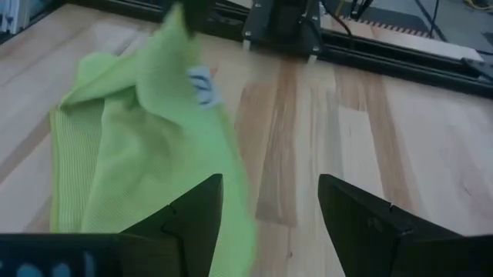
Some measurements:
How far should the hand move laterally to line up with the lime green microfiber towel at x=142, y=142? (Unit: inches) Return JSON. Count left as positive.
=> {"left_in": 4}
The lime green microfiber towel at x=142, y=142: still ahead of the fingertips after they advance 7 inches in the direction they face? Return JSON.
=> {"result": false}
